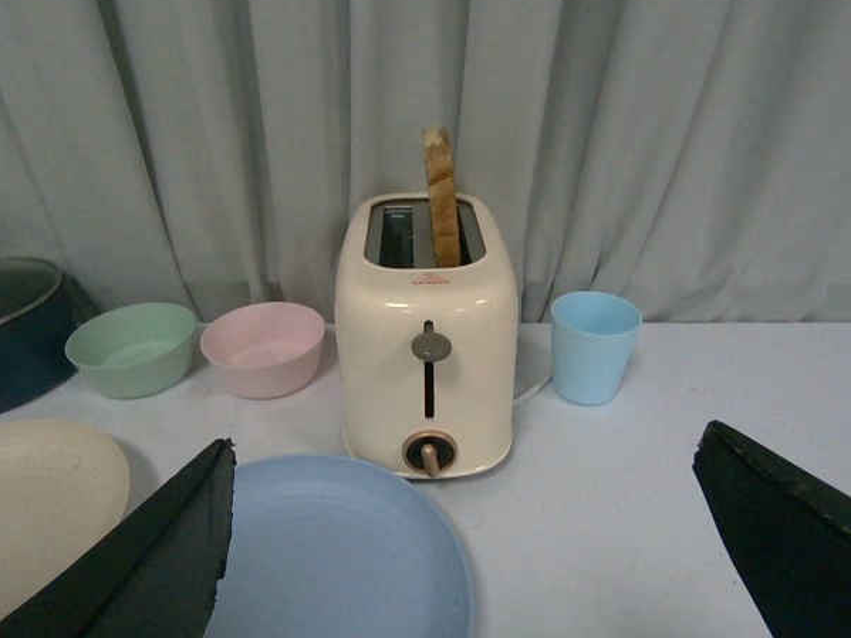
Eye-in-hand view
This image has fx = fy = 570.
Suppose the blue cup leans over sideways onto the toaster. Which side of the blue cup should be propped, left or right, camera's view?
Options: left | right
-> left
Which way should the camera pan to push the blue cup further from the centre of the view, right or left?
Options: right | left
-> left
